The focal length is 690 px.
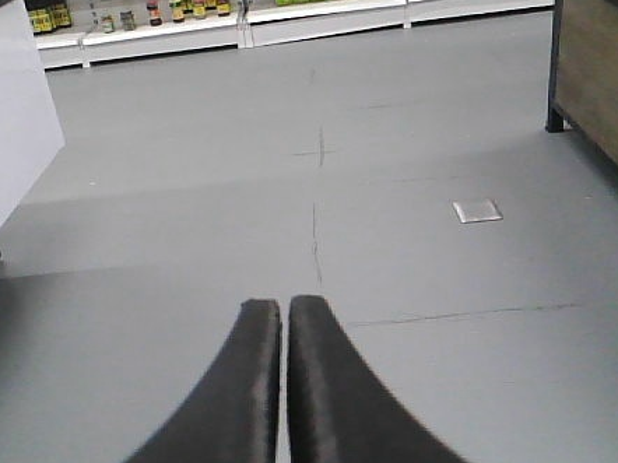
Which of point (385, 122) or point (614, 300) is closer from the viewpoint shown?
point (614, 300)

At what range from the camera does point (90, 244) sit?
81.89 inches

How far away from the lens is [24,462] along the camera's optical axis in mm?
1367

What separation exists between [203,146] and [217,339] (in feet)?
3.917

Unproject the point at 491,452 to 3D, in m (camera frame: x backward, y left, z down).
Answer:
(-1.286, -0.322, 0.390)

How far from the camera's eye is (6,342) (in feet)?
5.590

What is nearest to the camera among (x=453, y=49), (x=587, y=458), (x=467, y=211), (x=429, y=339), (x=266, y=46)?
(x=587, y=458)

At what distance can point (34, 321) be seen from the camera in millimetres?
1768

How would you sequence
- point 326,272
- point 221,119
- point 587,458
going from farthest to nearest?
point 221,119
point 326,272
point 587,458

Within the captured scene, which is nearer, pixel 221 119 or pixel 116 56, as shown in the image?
pixel 221 119

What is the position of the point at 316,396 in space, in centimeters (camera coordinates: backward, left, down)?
(-8.8, -0.1, 2.0)

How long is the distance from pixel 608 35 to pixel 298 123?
1243mm

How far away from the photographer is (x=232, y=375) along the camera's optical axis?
91 mm

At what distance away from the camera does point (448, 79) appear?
2.990 meters

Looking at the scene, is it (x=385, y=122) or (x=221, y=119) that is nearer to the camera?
(x=385, y=122)

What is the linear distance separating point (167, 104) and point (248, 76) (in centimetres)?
45.3

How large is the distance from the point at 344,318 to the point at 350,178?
73.6 centimetres

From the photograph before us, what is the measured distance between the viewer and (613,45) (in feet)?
5.889

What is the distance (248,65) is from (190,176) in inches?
50.61

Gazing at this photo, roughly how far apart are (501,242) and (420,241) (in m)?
0.209

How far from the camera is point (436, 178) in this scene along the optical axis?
221.5 cm

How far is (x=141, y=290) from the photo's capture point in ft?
6.031

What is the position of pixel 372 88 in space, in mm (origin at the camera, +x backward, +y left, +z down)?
(-2995, -277, -625)
